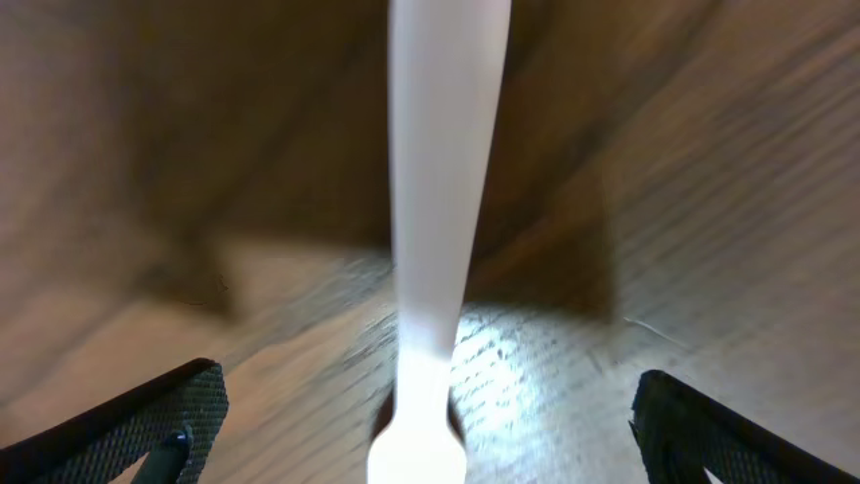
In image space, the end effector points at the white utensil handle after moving up.
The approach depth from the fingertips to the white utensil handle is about 0.02 m.
